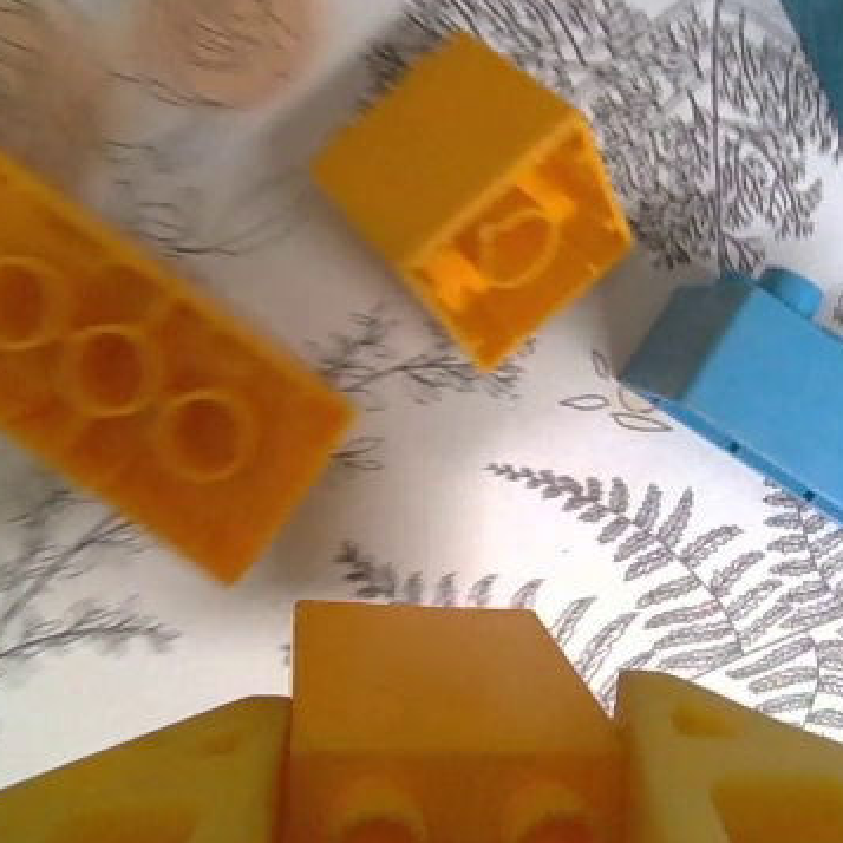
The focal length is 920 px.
The small orange brick at (475,192) stays where it is. Does the long orange brick at (105,364) need to move up or down in the image to get there?

up

For a robot that picked up the small orange brick at (475,192), which way would it carry it to reach the long orange brick at (105,364), left or right in the frame?

left

Does the small orange brick at (475,192) have a width smaller than 0.07 metres?

Yes.

